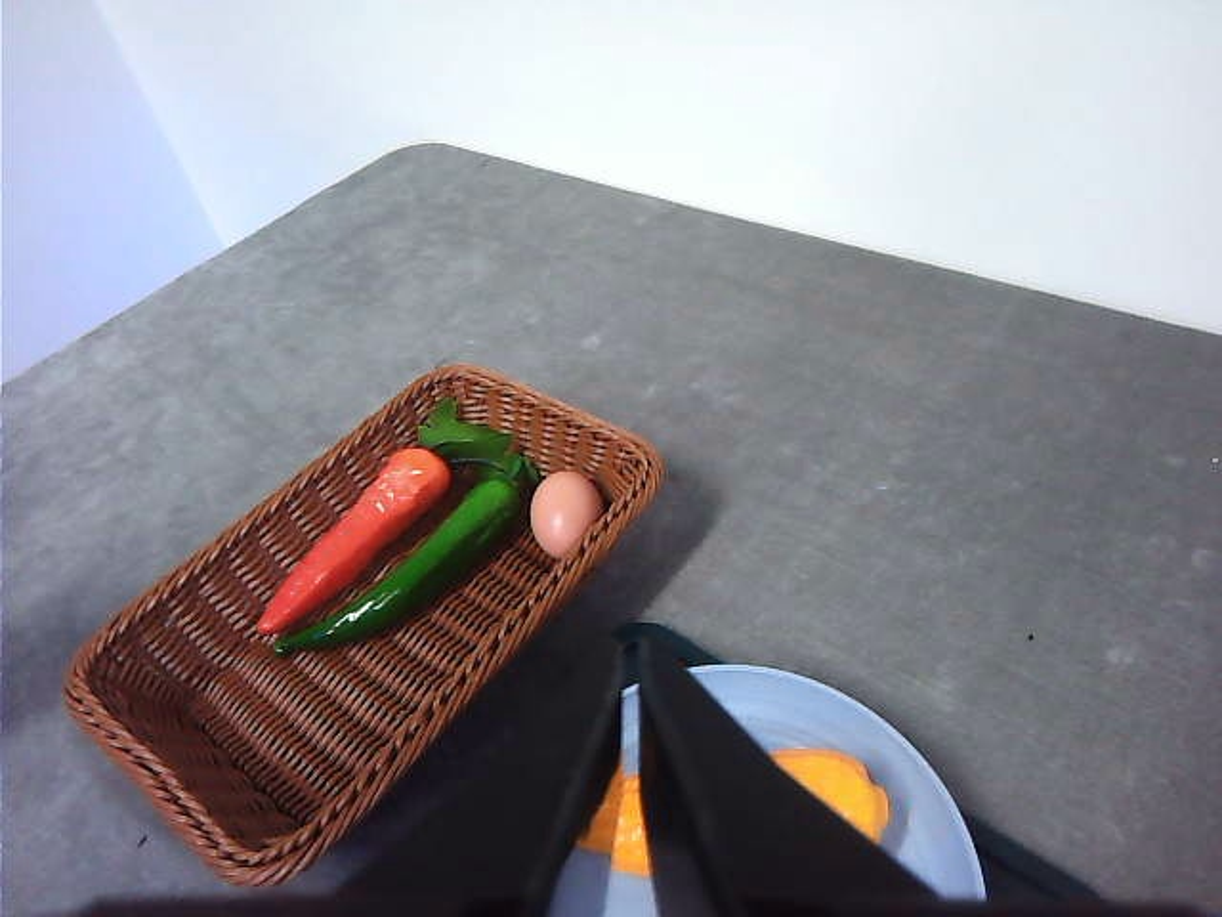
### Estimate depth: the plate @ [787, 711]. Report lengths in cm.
About 41.4 centimetres from the camera.

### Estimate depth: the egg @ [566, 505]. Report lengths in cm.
About 48.4 centimetres from the camera.

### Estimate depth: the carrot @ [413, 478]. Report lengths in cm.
About 51.7 centimetres from the camera.

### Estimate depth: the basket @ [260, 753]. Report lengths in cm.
About 44.3 centimetres from the camera.

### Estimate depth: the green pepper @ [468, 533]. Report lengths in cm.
About 49.3 centimetres from the camera.

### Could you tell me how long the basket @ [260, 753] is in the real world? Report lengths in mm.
289 millimetres end to end.

